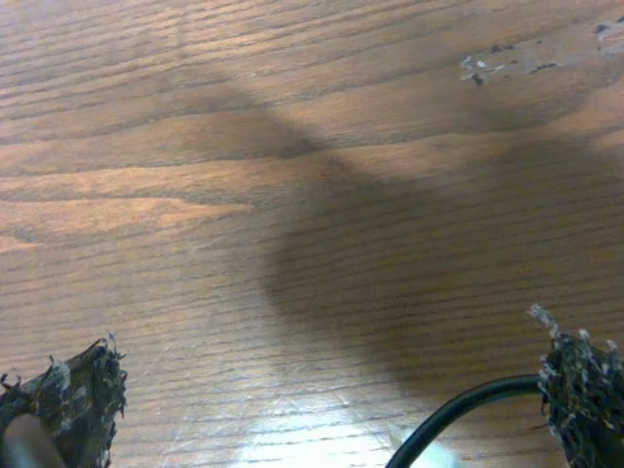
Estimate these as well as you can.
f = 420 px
what is distance between the spot at pixel (447, 436) and the spot at pixel (303, 261)
Report lengths in cm.
Answer: 8.3
Estimate depth: the spot at pixel (447, 436). Report lengths in cm.
Answer: 14.8
Is the camera more than 30 centimetres away from the spot at pixel (612, 107)?
Answer: Nope
Of the spot at pixel (17, 221) and the spot at pixel (501, 124), which lies nearer to the camera?
Answer: spot at pixel (501, 124)
What's the distance from my viewpoint to the spot at pixel (369, 363) in cm?
Answer: 15.9
